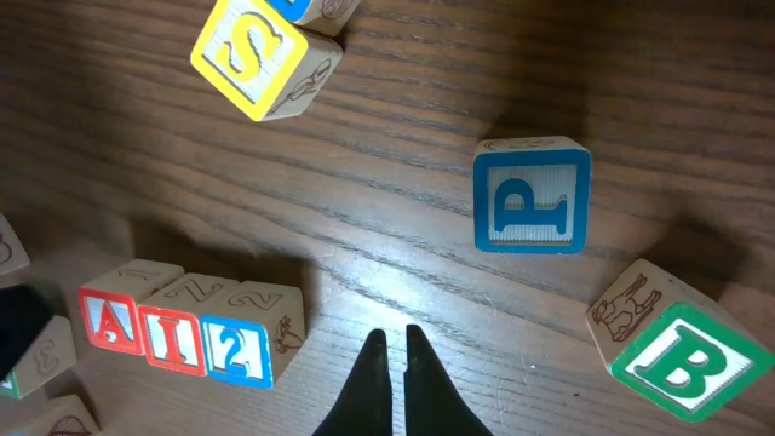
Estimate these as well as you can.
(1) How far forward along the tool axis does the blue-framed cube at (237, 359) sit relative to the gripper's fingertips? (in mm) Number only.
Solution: 43
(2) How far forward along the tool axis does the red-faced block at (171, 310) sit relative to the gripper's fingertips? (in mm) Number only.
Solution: 52
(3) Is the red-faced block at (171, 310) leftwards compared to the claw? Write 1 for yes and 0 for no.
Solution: 1
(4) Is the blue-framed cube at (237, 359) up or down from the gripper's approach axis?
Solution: down
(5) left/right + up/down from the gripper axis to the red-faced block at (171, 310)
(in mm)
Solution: left by 84, then down by 26
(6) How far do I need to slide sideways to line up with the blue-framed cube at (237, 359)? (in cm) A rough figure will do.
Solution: left by 6
